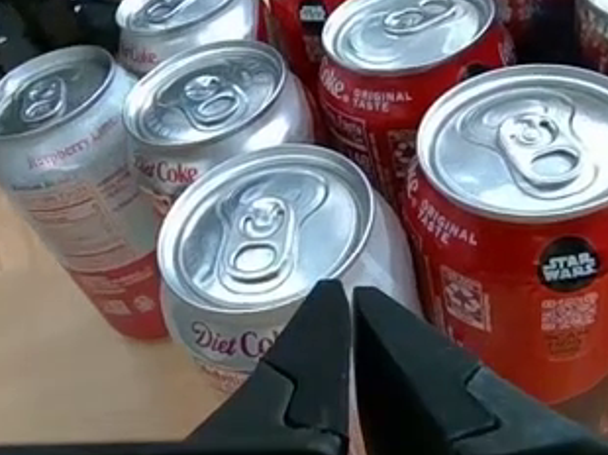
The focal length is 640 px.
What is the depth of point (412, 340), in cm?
8.1
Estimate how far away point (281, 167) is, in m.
0.165
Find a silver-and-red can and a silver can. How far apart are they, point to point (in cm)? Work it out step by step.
Silver-and-red can: at (414, 32), depth ≈ 19.4 cm
Silver can: at (218, 106), depth ≈ 19.4 cm
Difference in the image plane ≈ 6.4 cm
Depth difference = 19.4 - 19.4 = 0.0 cm
Distance = √(difference in the image plane² + depth difference²) = √(6.4² + 0.0²) = 6.4 cm
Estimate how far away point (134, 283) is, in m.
0.258
